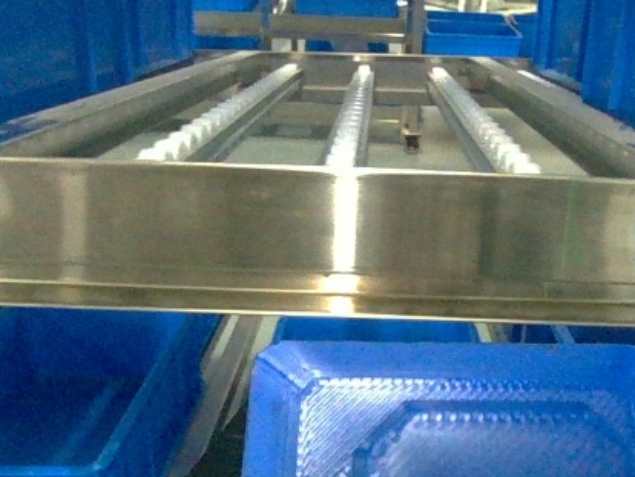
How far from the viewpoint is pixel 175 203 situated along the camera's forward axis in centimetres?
38.4

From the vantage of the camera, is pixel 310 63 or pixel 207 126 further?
pixel 310 63

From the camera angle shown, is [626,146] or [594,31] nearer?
[626,146]

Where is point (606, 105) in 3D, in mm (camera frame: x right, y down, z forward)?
(326, -151, 682)

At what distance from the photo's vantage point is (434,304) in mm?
393

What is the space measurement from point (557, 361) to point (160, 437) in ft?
2.910

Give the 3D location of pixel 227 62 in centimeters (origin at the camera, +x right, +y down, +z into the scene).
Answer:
(-14.5, -29.0, 106.0)

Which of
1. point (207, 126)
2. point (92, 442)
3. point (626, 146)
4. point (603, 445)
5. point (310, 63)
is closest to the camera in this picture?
point (603, 445)

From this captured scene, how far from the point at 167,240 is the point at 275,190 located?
7.5 centimetres

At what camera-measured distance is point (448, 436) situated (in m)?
0.062

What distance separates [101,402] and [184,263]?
764 millimetres

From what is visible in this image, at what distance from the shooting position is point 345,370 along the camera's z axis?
6.5 centimetres

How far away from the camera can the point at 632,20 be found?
0.619 m

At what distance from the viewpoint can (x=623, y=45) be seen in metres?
0.633

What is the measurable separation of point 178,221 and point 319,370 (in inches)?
13.17

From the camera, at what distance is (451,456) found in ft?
0.201

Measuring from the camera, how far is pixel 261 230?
0.384 metres

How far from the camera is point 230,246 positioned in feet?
1.280

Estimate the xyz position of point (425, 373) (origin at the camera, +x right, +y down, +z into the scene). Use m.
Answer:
(0.011, 0.014, 0.064)

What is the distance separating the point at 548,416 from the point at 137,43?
958 mm

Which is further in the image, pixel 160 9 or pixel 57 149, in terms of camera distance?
pixel 160 9

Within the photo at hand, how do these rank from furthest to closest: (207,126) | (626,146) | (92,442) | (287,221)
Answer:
1. (92,442)
2. (207,126)
3. (626,146)
4. (287,221)
